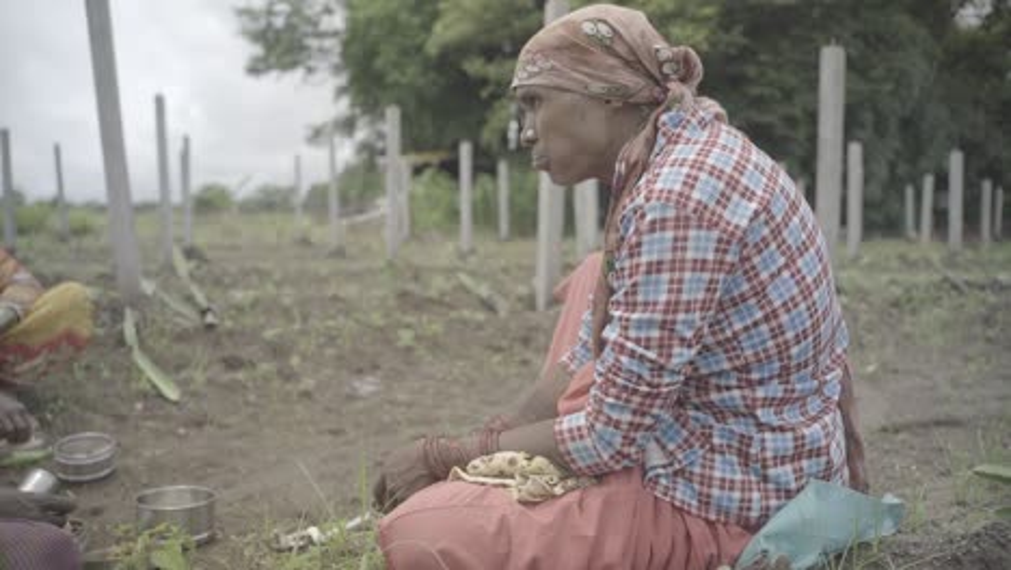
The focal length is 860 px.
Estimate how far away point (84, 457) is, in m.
3.498
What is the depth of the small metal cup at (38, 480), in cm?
289.3
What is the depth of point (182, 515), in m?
2.799
